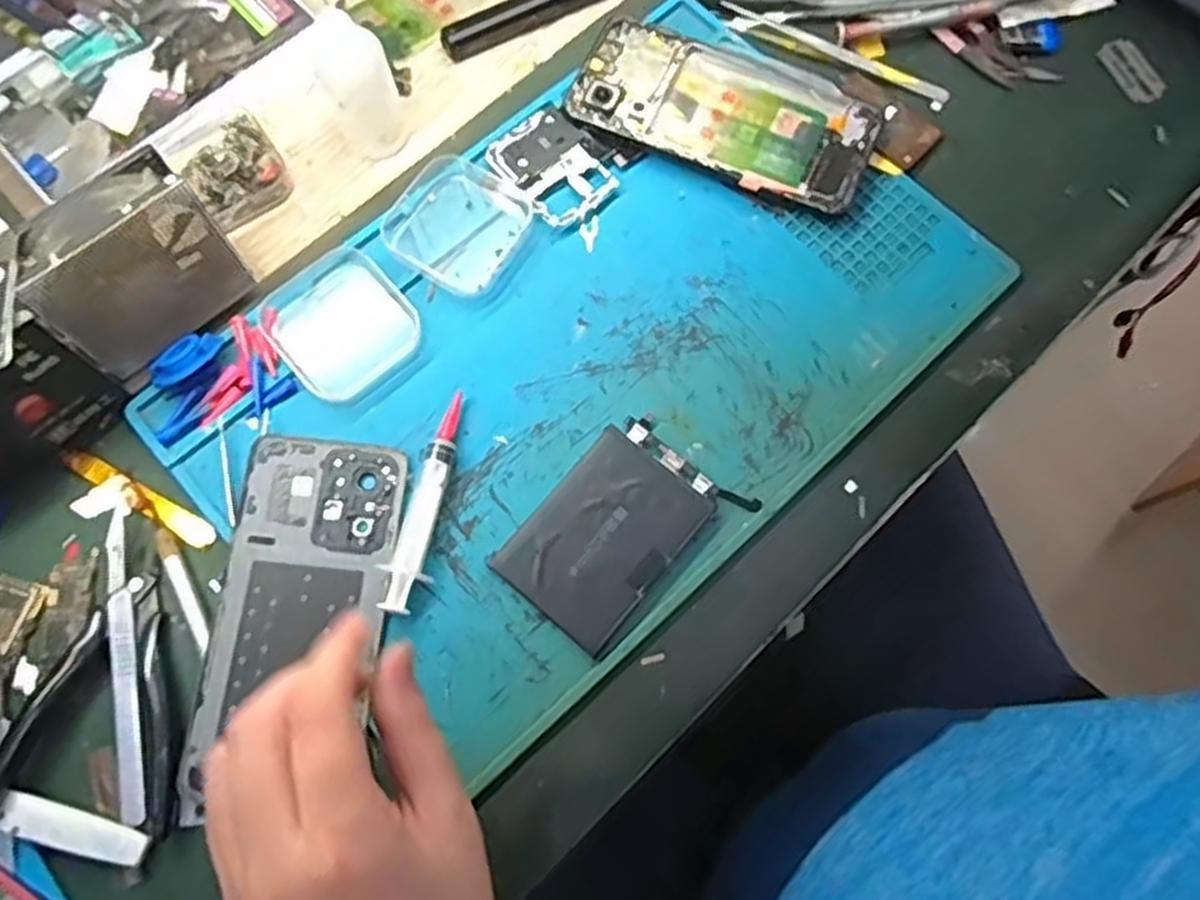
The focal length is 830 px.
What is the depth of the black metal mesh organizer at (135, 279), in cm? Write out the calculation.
Opposite edges: (16, 309), (186, 181)
Physical span ≈ 9.6 cm
Span in pixels = √((186 - 16)² + (309 - 181)²) = 213 px
Depth = focal length × physical span / span in pixels = 830 × 9.6 / 213 = 37.4 cm
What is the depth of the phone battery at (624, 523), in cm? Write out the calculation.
Opposite edges: (689, 461), (550, 621)
Physical span ≈ 9.7 cm
Span in pixels = √((689 - 550)² + (621 - 461)²) = 212 px
Depth = focal length × physical span / span in pixels = 830 × 9.7 / 212 = 38.0 cm
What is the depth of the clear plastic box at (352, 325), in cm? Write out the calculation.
Opposite edges: (288, 367), (397, 286)
Physical span ≈ 6.7 cm
Span in pixels = √((397 - 288)² + (367 - 286)²) = 136 px
Depth = focal length × physical span / span in pixels = 830 × 6.7 / 136 = 40.9 cm
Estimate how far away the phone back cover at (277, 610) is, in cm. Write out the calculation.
Opposite edges: (289, 437), (200, 825)
Physical span ≈ 17.6 cm
Span in pixels = √((289 - 200)² + (825 - 437)²) = 398 px
Depth = focal length × physical span / span in pixels = 830 × 17.6 / 398 = 36.7 cm
